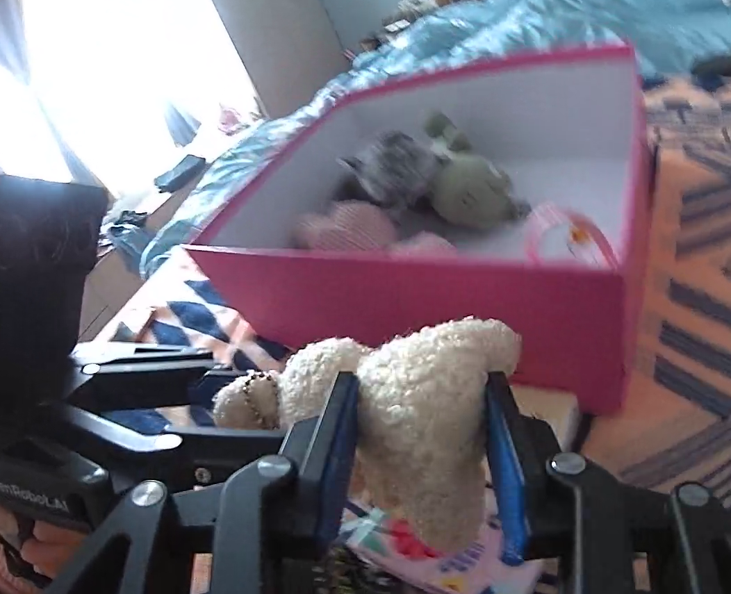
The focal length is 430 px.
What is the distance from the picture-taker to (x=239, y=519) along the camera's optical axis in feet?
0.210

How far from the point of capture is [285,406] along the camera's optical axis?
0.141 m

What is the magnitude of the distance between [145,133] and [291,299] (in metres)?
2.432

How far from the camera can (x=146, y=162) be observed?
2.179 metres

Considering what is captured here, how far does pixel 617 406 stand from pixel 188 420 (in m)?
0.302

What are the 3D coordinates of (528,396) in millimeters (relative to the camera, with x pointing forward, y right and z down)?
(184, 74, 47)

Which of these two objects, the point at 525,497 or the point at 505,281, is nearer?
the point at 525,497

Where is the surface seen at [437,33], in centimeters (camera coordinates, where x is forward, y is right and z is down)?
(146.9, 26.3, -105.7)

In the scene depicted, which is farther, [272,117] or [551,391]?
[272,117]

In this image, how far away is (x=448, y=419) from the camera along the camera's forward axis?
9.9 cm

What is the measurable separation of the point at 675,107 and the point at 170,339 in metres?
0.577

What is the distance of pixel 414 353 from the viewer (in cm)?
11.0

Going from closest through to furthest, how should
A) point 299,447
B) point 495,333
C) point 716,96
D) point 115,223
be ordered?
point 299,447
point 495,333
point 716,96
point 115,223

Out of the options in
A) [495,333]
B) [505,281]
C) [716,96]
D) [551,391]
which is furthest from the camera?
[716,96]

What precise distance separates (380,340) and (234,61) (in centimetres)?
249.0

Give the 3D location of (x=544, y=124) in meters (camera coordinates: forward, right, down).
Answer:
(0.311, 0.146, -0.144)

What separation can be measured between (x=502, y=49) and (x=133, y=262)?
187.7 centimetres

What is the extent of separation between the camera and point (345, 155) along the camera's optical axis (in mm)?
412

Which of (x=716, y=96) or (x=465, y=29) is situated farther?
(x=465, y=29)

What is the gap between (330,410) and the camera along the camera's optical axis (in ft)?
0.320

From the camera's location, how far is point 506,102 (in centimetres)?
31.5

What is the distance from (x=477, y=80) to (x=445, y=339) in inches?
11.27

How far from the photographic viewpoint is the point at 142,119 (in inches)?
81.64
